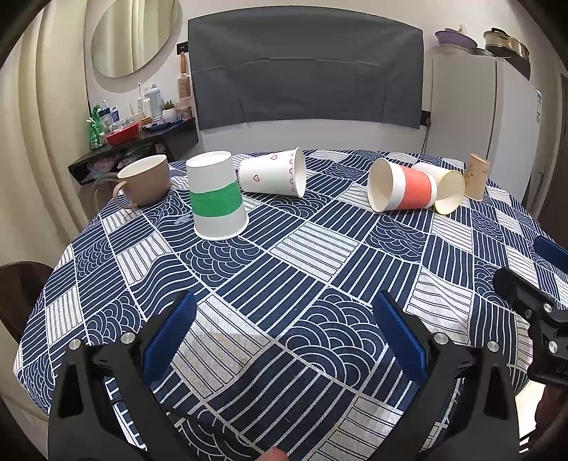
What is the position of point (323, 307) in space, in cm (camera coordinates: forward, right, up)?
(17.5, 3.4, -6.5)

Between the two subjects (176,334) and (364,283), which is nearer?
(176,334)

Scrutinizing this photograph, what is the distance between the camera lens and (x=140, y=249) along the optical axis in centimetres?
23.9

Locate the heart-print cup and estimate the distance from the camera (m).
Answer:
(273,172), 0.291 m

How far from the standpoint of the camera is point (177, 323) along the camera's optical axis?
3.37 inches

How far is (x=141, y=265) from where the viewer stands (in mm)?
215

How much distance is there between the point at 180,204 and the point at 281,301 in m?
0.24

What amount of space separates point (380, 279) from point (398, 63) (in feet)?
3.73

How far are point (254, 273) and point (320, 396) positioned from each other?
129 mm

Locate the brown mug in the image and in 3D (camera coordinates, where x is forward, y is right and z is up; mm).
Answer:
[144, 180], at (294, -224, 82)

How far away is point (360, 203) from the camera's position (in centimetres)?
31.1

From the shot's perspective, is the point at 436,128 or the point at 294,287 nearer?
the point at 294,287

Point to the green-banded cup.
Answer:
(217, 195)

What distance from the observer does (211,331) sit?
6.20 inches

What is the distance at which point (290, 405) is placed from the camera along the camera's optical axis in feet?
0.36

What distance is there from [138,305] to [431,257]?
32.2 centimetres

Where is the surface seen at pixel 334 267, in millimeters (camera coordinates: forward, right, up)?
(213, 51, -36)

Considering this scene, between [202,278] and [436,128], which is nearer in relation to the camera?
[202,278]

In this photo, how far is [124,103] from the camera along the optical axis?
0.75 meters

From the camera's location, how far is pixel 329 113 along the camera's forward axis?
91.2cm

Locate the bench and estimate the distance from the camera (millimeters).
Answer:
[320, 270], 211 millimeters
